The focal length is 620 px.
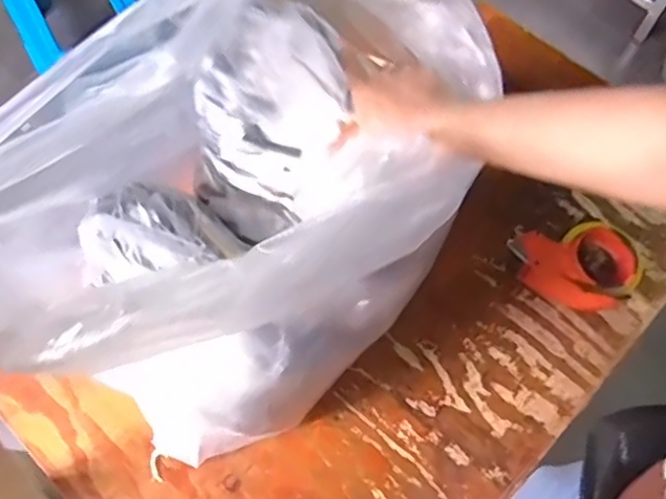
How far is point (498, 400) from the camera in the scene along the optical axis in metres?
0.765

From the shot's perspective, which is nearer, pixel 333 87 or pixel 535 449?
pixel 333 87

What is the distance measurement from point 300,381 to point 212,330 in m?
0.206

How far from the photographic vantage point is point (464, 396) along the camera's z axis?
767 mm

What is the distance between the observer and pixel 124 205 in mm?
603

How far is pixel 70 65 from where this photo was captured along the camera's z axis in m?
0.414

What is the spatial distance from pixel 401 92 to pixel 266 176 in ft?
0.538

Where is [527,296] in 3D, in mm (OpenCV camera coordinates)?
(252, 61, 808)

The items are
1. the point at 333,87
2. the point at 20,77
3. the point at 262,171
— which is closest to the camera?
the point at 333,87

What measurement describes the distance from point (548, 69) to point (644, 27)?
0.947 m

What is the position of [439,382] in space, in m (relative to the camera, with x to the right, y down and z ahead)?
(0.133, 0.164, 0.772)

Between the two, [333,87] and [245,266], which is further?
[333,87]

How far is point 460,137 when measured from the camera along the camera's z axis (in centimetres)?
45.2

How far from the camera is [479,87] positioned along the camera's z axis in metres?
0.504

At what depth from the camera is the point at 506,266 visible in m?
0.815

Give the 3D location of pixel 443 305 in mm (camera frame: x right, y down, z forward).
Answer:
(143, 73, 808)

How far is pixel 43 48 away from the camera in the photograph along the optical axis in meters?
1.501

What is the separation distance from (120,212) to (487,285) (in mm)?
464

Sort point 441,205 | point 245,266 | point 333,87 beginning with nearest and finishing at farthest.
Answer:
point 245,266 < point 441,205 < point 333,87

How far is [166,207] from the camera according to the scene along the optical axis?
62.7 cm

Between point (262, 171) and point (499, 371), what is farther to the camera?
point (499, 371)

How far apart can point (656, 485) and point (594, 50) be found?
1.679 metres

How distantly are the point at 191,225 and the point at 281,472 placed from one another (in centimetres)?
31.0
